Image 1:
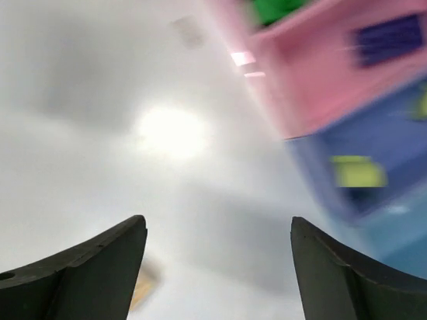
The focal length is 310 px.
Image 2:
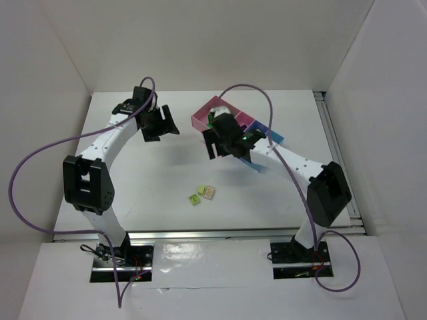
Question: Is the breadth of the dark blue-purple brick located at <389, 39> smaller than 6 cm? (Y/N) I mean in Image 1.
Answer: Y.

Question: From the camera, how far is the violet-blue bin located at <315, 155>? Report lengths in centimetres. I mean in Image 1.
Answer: Roughly 25.3 cm.

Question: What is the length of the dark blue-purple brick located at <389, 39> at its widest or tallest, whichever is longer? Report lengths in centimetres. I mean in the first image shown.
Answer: Roughly 6.0 cm.

